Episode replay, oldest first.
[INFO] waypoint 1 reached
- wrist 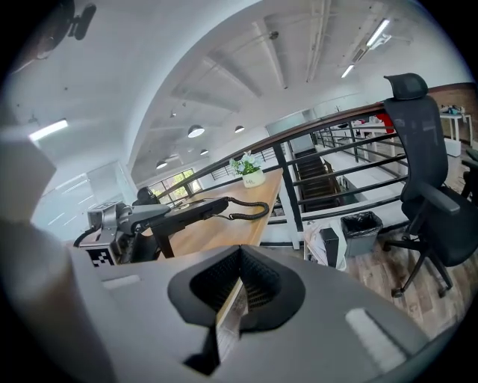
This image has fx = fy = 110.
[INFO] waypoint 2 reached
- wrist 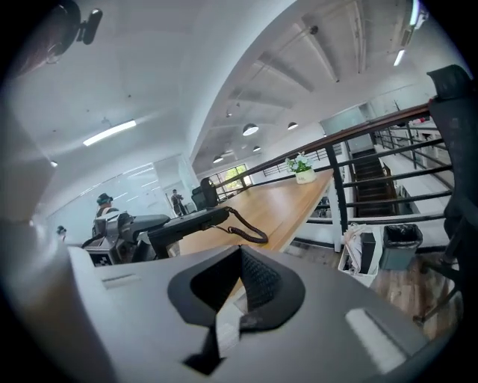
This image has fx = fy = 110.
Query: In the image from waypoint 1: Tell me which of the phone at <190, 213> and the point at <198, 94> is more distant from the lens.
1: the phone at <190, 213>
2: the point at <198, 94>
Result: 2
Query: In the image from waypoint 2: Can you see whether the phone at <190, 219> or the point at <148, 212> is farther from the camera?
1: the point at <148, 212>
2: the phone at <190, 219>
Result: 1
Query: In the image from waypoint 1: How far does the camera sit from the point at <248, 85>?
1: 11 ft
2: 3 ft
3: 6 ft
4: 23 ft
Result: 1
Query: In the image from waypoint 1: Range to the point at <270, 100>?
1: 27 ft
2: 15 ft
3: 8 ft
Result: 2
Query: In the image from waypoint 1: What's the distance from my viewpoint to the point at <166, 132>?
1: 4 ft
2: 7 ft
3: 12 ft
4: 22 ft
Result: 3
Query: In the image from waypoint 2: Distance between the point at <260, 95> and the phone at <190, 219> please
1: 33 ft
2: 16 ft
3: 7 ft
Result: 2
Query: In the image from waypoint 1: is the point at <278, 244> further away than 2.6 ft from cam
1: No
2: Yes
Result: 2
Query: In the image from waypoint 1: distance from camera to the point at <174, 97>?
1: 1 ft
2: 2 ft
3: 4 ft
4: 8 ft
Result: 4
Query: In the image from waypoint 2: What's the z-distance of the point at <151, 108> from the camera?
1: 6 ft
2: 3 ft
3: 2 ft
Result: 1
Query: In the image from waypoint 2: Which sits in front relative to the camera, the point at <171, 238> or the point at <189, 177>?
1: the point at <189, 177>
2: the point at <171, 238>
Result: 2
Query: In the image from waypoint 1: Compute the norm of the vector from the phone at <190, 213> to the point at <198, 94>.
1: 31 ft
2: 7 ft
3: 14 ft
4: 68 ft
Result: 3
